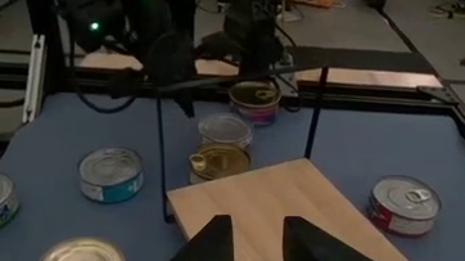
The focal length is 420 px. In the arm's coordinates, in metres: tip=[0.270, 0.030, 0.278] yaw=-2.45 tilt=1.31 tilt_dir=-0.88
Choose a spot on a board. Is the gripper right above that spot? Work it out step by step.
Board: pixel (260, 237)
Going straight down, the gripper lands: below the picture
Error right in the picture ≈ 0.034 m
Error up in the picture ≈ 0.233 m
Picture right, in the arm's axes = (cos(yaw), sin(yaw)) = (cos(-2.45), sin(-2.45)) = (-0.770, -0.638)
Picture up, in the arm's axes = (-sin(yaw), cos(yaw)) = (0.638, -0.770)
Move = error right * picture right + error up * picture up = 0.034 * (-0.770, -0.638) + 0.233 * (0.638, -0.770) = (0.122, -0.201) m
Goal = tip + move = (0.270, 0.030) + (0.122, -0.201) = (0.392, -0.171) m
Distance to move = sqrt(0.122^2 + (-0.201)^2) = 0.235 m
Lined up (within 0.02 m)? 0.235 >= 0.02, so no
